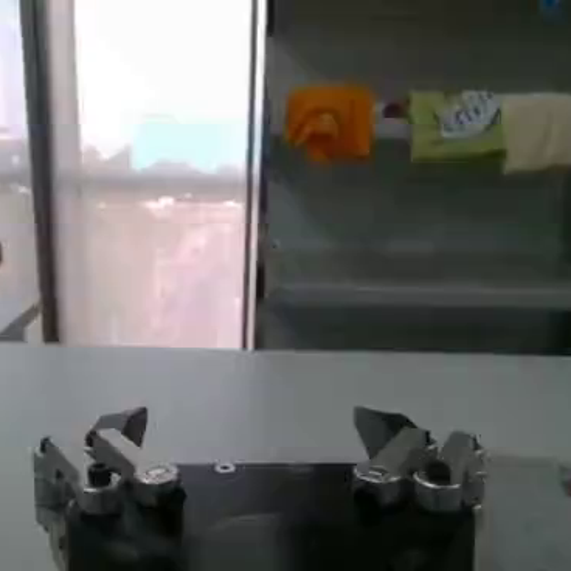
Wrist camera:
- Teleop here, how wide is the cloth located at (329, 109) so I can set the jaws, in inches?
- That'd be about 7.1 in.
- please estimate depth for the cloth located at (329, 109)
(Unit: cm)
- 105.0 cm or so.
